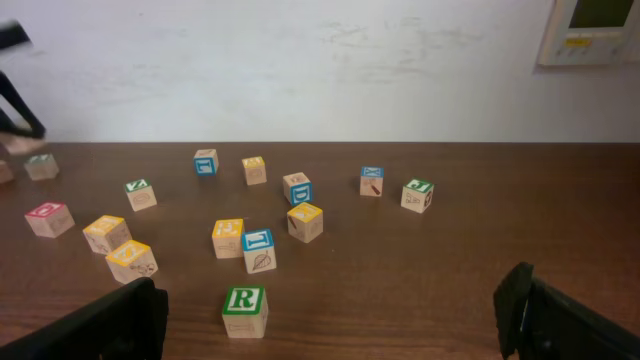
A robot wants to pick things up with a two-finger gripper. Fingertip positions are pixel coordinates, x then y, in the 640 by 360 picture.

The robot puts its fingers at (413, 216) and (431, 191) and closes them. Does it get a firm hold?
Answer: Yes

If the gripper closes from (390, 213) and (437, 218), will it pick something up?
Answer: No

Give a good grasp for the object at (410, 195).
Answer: [[394, 197], [438, 204]]

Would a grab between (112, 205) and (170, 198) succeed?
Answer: Yes

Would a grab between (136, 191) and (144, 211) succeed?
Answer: Yes

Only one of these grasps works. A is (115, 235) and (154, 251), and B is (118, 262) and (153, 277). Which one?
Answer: B

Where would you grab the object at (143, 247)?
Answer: [[110, 288], [154, 252]]

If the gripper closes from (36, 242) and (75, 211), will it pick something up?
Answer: Yes

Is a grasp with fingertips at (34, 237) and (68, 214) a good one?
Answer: Yes

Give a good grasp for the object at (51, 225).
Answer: [[33, 239], [73, 212]]

